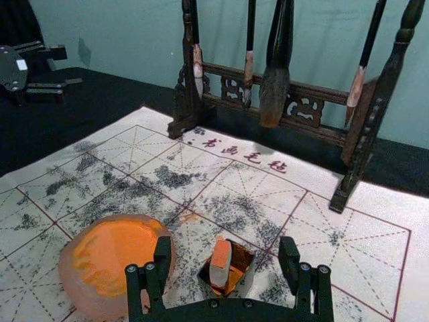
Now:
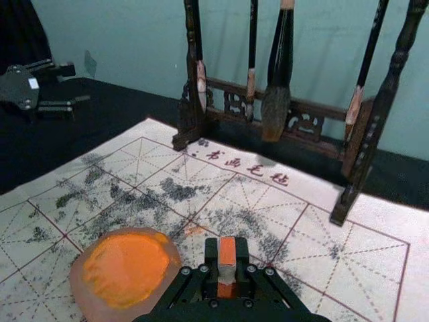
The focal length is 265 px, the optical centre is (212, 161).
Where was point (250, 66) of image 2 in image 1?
[248, 49]
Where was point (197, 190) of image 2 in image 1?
[193, 178]
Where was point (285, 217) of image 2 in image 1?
[283, 204]
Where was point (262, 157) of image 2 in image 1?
[259, 145]
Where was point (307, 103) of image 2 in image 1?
[306, 87]
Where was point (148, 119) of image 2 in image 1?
[143, 107]
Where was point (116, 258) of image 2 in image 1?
[108, 244]
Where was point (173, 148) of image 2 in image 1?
[169, 136]
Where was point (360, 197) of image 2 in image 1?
[360, 184]
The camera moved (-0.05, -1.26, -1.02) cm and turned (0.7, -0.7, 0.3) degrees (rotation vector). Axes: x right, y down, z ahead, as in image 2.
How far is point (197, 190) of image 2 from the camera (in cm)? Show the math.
Match in image 1: (193, 178)
Lens distortion: small
Corrected for the turn = (193, 178) rotated by (-0.7, 0.7, -0.3) degrees = (196, 181)
Disparity in y = 181 − 190 = -9 px, too small to triangulate
Estimated depth ≈ 34.1 cm
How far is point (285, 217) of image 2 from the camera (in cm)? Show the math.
Match in image 1: (283, 204)
Lens distortion: small
Corrected for the turn = (283, 204) rotated by (-0.7, 0.7, -0.3) degrees = (287, 207)
Disparity in y = 207 − 217 = -10 px
Pixels from centre = 207 − 161 = 46 px
Depth = (focal length × move down − pixels from centre × move ahead) / disparity = (265 × (-1.26) − 46 × (-1.02)) / (-10) = (-333.9 − (-46.92)) / (-10) = -286.98 / (-10) = 28.7 cm
